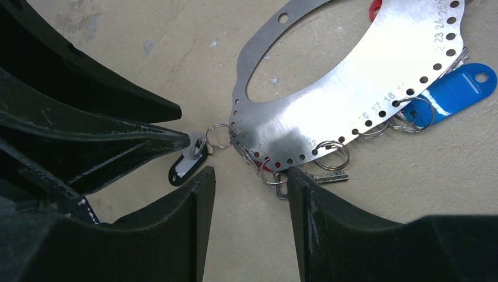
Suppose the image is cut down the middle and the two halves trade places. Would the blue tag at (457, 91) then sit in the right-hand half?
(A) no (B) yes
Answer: (A)
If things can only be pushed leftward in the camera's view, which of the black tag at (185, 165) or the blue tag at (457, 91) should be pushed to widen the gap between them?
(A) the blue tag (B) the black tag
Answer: (B)
